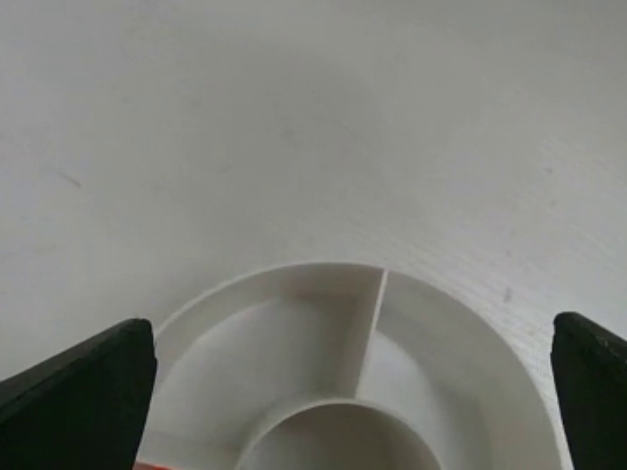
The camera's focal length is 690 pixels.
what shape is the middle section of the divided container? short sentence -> The middle section is round.
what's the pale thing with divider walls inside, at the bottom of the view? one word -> tray
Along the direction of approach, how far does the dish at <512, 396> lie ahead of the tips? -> 0.026 m
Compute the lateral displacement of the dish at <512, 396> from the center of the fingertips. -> right 0.051 m
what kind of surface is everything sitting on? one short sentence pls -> It's a plain whitish surface with a few small marks on it.
